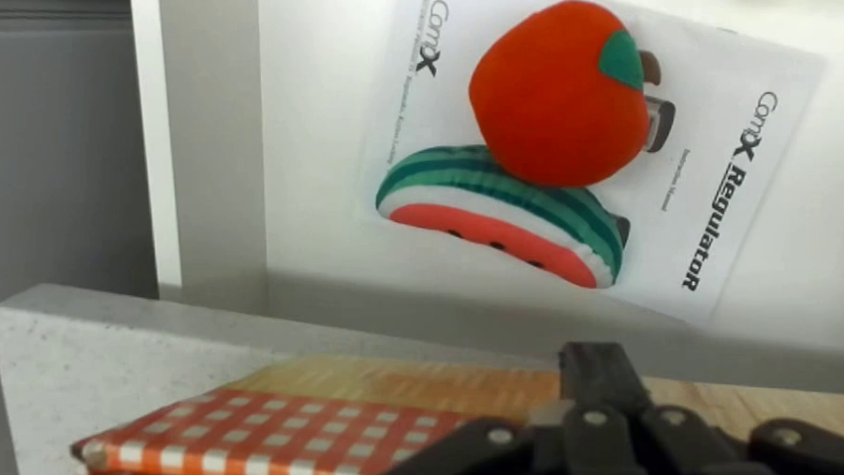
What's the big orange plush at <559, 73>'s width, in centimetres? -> 7.3 centimetres
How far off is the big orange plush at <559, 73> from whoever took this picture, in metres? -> 0.283 metres
